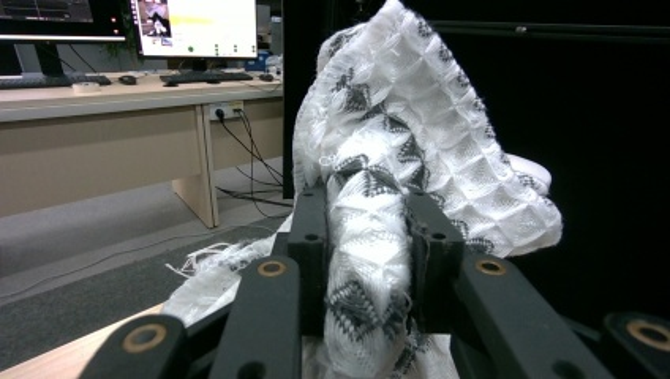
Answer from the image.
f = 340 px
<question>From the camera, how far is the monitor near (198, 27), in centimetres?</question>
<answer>Approximately 171.1 centimetres.</answer>
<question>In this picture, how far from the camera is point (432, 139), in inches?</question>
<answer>The camera is 5.0 inches from point (432, 139).</answer>
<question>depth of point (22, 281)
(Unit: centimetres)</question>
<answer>Around 140.8 centimetres.</answer>
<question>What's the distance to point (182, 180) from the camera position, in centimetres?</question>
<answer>Roughly 197.1 centimetres from the viewpoint.</answer>
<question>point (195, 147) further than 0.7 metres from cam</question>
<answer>yes</answer>
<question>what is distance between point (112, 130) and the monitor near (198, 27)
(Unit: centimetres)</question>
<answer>Somewhere around 71.0 centimetres.</answer>
